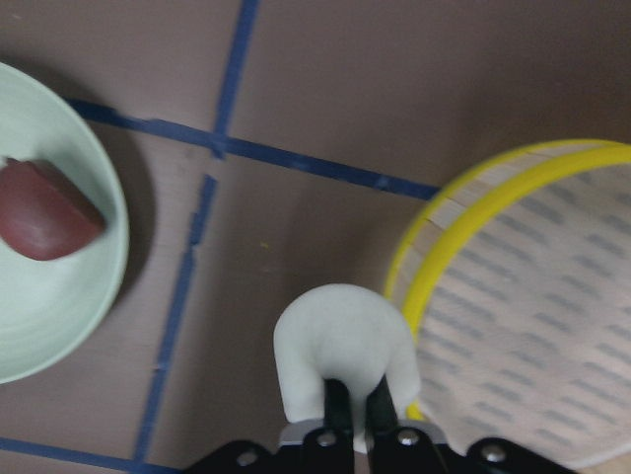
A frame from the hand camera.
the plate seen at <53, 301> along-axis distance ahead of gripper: 5.1 in
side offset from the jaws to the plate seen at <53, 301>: Left 7.1 in
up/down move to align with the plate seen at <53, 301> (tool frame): Up 0.1 in
